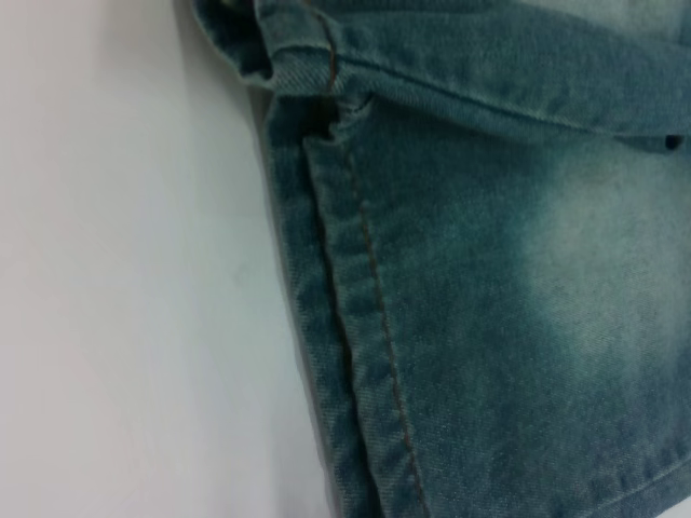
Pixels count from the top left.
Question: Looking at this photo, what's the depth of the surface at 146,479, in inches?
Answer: 5.9 inches

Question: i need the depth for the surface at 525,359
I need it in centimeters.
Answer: 22.8 centimeters

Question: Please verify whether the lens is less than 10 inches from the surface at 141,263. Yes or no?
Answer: yes

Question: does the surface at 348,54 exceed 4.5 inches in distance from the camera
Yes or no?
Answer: yes

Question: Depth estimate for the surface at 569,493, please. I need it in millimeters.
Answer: 240 millimeters

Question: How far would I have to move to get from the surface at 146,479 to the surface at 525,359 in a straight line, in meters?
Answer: 0.134 meters

